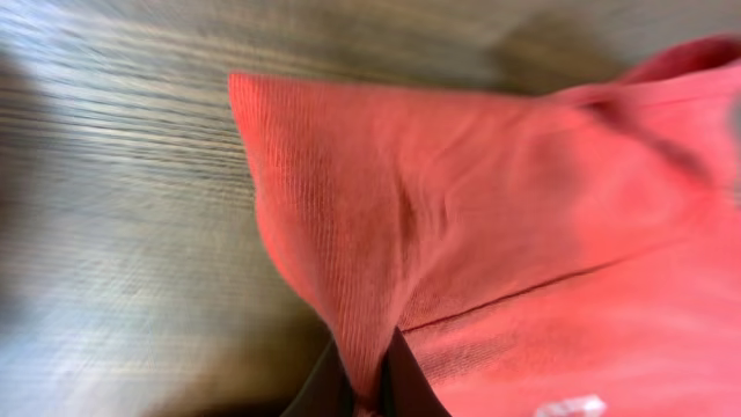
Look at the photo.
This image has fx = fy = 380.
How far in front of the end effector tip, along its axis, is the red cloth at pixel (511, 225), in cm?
Close to 4.6 cm.
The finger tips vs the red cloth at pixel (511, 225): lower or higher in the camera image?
The finger tips are lower in the camera image.
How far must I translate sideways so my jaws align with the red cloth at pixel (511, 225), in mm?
Estimate: 50 mm right.
